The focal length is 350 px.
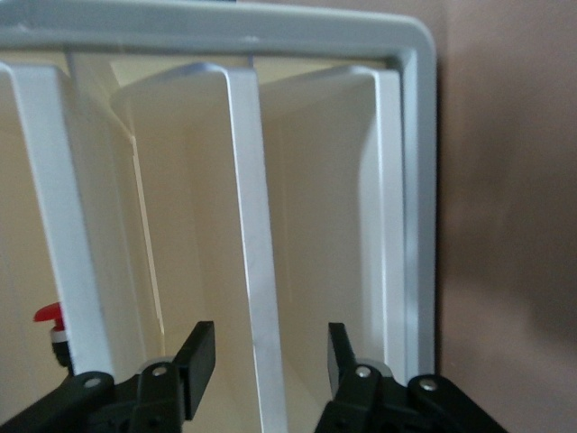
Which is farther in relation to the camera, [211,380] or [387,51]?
[211,380]

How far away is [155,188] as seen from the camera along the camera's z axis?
1.279 ft

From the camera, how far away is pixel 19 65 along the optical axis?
10.5 cm

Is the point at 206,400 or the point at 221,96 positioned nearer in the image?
the point at 221,96

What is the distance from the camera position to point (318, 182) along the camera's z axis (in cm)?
24.4

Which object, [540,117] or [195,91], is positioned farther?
[195,91]

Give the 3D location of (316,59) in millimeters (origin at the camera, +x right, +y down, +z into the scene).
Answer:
(11, -67, 145)

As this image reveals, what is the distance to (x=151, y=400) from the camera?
0.318 ft

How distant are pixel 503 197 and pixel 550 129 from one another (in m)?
0.030

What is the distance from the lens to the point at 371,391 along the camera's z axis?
10.5 cm

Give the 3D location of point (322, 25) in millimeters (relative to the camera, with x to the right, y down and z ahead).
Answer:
(12, -74, 133)

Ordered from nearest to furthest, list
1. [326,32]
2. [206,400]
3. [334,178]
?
[326,32]
[334,178]
[206,400]

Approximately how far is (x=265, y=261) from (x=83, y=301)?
0.068 metres

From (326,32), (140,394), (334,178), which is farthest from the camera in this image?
(334,178)

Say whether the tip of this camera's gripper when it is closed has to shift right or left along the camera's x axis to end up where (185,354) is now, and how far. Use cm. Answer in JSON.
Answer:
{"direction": "left", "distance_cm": 2.9}

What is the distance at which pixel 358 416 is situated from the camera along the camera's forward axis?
87 mm

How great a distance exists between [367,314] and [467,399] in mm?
100

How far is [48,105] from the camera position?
109mm

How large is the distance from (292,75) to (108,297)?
0.125 meters

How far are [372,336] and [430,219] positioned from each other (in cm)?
7.4

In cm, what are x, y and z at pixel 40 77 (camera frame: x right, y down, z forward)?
(-7.7, -4.4, 10.7)

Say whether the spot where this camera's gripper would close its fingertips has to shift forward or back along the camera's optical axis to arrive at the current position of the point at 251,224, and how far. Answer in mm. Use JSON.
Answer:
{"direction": "back", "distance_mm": 21}

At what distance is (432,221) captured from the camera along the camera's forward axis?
17.3cm

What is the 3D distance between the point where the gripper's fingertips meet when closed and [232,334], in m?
0.038

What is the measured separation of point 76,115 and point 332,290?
0.181 m

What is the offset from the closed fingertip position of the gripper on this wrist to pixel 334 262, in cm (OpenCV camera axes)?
(3.9, -3.4, 6.9)

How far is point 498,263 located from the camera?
144 millimetres
